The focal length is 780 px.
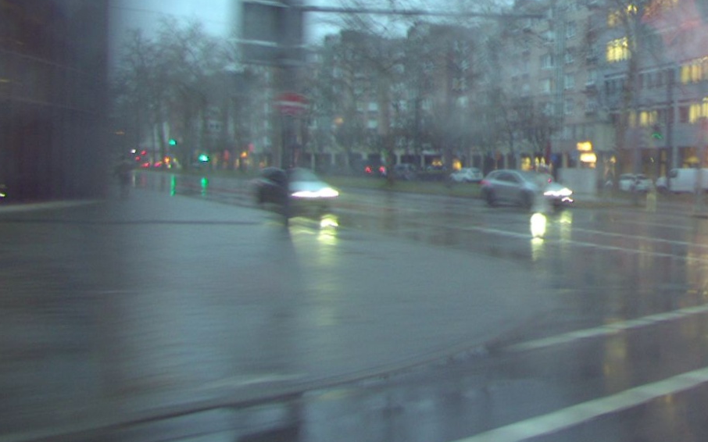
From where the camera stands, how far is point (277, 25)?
2045cm

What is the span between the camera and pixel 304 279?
1088 cm

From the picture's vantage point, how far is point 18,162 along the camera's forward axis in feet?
70.1

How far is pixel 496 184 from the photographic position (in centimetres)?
3100

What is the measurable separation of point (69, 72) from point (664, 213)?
19089mm

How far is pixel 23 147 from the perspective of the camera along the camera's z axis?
21.6m

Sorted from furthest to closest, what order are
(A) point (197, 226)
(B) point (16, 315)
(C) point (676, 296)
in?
(A) point (197, 226), (C) point (676, 296), (B) point (16, 315)

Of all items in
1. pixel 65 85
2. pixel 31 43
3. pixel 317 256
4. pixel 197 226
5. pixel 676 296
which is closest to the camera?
pixel 676 296

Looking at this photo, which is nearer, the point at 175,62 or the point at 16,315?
the point at 16,315

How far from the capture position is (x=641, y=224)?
20250mm

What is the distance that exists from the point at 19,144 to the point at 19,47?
237 cm

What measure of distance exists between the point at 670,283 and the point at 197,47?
7302 cm

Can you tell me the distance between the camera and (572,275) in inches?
457

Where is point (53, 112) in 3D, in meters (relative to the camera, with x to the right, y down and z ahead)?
(-8.12, -2.92, 23.10)

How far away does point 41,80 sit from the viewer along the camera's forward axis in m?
22.4

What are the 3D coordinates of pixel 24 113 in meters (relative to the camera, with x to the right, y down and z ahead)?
(-8.23, -2.69, 21.47)

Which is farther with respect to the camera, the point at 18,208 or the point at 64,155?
the point at 64,155

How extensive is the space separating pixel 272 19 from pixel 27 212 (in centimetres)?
738

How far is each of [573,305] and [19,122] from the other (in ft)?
55.0

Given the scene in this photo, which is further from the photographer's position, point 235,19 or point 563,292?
point 235,19

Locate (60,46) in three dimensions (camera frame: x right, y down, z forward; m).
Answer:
(-7.96, -4.71, 23.06)

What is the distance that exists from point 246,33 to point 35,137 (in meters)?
6.22

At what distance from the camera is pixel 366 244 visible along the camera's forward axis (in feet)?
51.4
